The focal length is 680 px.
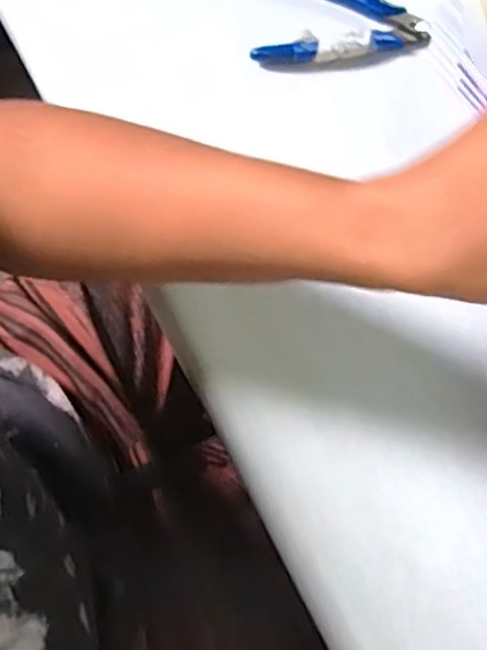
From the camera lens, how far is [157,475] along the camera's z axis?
18.10 inches

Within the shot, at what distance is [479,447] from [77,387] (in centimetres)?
25.6

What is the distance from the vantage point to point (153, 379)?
52.4cm

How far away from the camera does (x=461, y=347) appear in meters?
0.36

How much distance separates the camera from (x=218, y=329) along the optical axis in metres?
0.37

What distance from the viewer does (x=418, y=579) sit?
35.3cm

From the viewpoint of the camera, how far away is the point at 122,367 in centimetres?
51.2

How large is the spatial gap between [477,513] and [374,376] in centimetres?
8.2

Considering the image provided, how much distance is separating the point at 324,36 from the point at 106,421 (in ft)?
0.93

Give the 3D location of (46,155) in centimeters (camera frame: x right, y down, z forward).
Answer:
(-7.9, -7.1, 27.4)

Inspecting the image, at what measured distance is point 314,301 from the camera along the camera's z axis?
37.4 centimetres

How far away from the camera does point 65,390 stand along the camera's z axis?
467 mm

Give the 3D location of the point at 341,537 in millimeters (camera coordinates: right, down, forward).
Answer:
(50, 101, 361)

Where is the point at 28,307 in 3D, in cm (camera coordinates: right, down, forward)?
(-15.3, -1.8, 50.5)

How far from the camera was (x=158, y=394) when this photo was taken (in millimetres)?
524

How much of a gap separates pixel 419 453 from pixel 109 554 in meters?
0.18
